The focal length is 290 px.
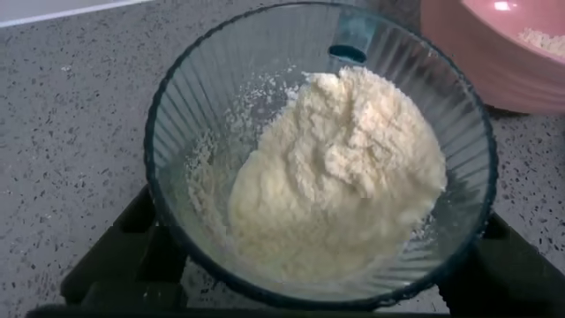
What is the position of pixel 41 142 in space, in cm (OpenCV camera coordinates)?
(-15.7, -1.0, 18.9)

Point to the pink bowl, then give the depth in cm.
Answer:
(494, 65), 14.4 cm

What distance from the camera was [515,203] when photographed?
6.68 inches

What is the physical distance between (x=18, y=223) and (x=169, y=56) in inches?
5.76

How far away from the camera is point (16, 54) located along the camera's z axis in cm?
22.1

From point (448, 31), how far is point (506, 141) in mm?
90

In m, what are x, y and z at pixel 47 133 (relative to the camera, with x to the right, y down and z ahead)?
(-0.156, -0.016, 0.192)

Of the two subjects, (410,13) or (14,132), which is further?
(410,13)

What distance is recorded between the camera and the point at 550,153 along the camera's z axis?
0.184m

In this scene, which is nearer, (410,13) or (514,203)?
(514,203)

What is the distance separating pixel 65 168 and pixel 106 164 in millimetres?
26

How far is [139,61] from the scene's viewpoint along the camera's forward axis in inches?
8.56

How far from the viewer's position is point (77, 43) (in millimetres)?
226

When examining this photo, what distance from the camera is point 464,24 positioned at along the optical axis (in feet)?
0.463

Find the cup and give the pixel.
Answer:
[221, 97]

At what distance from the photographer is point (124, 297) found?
0.207ft

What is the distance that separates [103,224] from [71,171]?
44 millimetres

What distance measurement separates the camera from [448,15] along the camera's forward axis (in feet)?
0.485

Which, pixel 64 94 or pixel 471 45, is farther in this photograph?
pixel 64 94
